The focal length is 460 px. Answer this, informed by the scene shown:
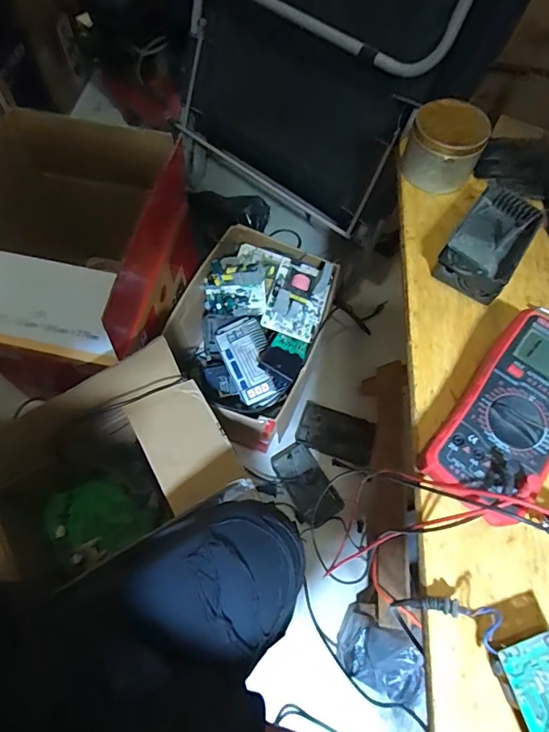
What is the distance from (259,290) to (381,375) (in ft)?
1.040

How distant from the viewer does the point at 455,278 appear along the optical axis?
47.2 centimetres

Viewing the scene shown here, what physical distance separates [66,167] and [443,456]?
83.0cm

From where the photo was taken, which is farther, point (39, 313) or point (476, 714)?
point (39, 313)

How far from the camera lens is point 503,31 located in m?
0.623

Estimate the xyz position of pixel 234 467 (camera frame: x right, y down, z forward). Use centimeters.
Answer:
(-5.7, 14.4, 65.3)

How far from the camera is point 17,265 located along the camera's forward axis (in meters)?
0.723

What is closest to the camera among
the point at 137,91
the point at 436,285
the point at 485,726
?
the point at 485,726

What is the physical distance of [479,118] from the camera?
0.521 m

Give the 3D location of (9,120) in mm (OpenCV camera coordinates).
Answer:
(-436, -404, 756)

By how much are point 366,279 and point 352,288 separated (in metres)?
0.042

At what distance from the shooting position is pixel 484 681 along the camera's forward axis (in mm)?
336

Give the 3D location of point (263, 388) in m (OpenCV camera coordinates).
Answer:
(-0.020, 0.041, 0.850)

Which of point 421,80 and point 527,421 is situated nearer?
point 527,421

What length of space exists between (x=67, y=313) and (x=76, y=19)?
1.026 m

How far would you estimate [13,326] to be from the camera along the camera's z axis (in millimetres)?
716

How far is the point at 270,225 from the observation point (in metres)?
1.207

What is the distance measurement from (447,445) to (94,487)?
0.591 meters

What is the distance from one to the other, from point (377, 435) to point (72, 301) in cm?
63.6

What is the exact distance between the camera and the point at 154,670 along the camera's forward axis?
0.372 meters

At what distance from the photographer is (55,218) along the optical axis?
36.74 inches

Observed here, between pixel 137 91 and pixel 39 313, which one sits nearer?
pixel 39 313

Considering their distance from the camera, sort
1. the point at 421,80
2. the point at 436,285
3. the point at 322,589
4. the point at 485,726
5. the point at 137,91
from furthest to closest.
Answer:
1. the point at 137,91
2. the point at 322,589
3. the point at 421,80
4. the point at 436,285
5. the point at 485,726
